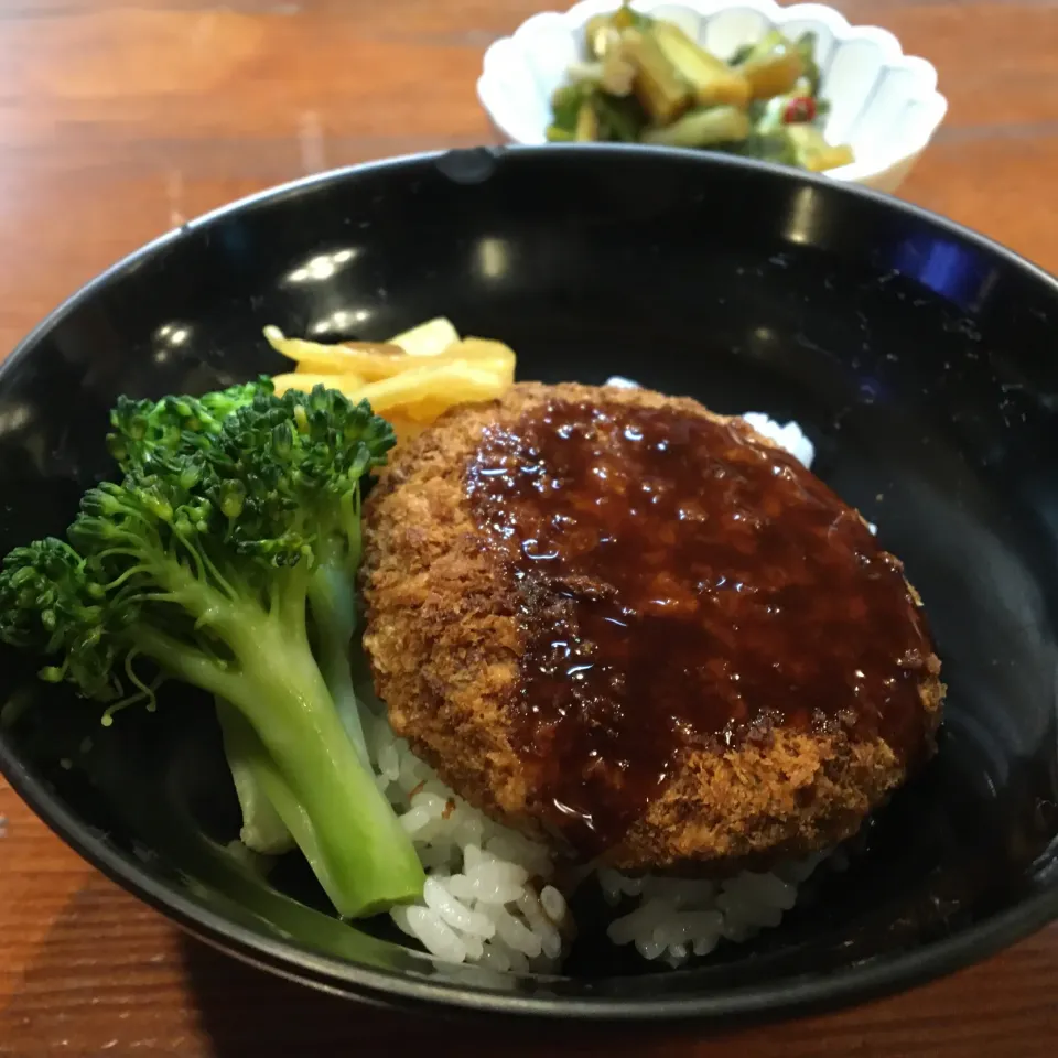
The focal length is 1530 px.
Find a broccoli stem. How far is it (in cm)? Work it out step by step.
Pixel: (298, 741)
Edge pixels: (189, 572), (393, 903)
Size in the image = sqrt((393 - 189)**2 + (903 - 572)**2) = 389 px
Real size ~ 5.8 cm
Depth = focal length * real size / size in the image = 1530 * 5.8 / 389 = 22.8 cm
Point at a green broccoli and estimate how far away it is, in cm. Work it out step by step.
Pixel: (325, 589)
Edge pixels: (206, 397), (292, 843)
Size in the image = sqrt((292 - 206)**2 + (843 - 397)**2) = 454 px
Real size ~ 7.2 cm
Depth = focal length * real size / size in the image = 1530 * 7.2 / 454 = 24.3 cm
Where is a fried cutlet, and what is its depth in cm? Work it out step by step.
Pixel: (640, 630)
Edge pixels: (367, 503), (922, 758)
Size in the image = sqrt((922 - 367)**2 + (758 - 503)**2) = 611 px
Real size ~ 9.1 cm
Depth = focal length * real size / size in the image = 1530 * 9.1 / 611 = 22.8 cm
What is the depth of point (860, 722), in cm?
22.4
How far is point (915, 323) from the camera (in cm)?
27.6
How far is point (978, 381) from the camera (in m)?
0.267
